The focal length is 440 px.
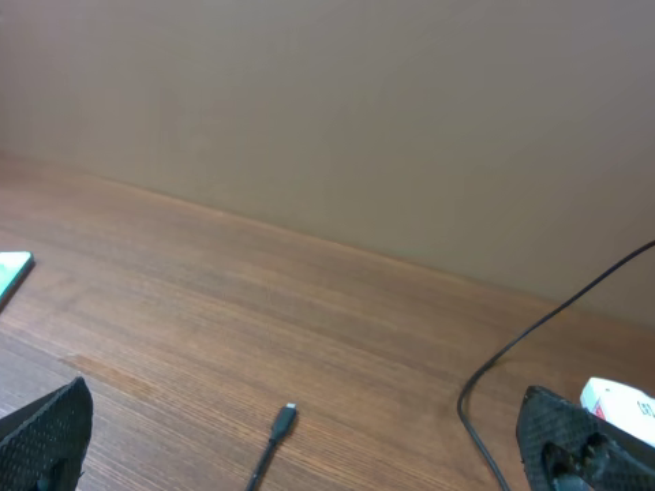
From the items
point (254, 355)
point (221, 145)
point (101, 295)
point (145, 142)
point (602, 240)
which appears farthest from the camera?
point (145, 142)

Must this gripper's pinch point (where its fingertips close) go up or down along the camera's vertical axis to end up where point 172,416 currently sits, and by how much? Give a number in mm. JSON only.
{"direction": "down", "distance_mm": 92}

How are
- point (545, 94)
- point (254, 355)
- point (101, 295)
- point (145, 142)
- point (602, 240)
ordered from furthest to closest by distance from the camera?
point (145, 142), point (602, 240), point (545, 94), point (101, 295), point (254, 355)

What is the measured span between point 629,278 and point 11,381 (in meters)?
0.661

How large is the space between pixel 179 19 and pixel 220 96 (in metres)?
0.120

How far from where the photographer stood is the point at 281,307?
18.86 inches

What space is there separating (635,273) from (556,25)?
1.015 feet

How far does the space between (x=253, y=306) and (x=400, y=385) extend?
17.5 centimetres

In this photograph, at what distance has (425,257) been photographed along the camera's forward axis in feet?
2.080

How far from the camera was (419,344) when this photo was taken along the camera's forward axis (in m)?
0.456

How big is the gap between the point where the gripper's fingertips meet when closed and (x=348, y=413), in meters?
0.277

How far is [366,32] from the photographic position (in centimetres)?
55.2

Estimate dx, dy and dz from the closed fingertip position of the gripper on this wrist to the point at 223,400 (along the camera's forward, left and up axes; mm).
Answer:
(249, 77, -87)

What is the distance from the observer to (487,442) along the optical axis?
13.72 inches

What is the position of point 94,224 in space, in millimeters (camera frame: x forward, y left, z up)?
(594, 322, 29)

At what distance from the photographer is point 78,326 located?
15.51 inches

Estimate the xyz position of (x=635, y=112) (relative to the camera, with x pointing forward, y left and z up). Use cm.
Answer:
(49.7, -33.6, 14.6)

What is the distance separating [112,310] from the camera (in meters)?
0.426

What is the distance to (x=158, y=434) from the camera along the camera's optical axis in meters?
0.305

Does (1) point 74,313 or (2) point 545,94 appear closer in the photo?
(1) point 74,313

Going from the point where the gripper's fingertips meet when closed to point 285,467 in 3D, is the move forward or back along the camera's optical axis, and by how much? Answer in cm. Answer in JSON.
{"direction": "forward", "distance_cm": 20.4}

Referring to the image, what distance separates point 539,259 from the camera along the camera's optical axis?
0.586 m

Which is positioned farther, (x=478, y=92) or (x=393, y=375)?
(x=478, y=92)

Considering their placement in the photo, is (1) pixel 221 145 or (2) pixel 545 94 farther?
(1) pixel 221 145

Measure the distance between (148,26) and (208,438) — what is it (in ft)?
1.967

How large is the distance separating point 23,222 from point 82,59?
1.005 ft

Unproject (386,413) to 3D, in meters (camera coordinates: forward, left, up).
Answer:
(0.360, -0.048, -0.136)
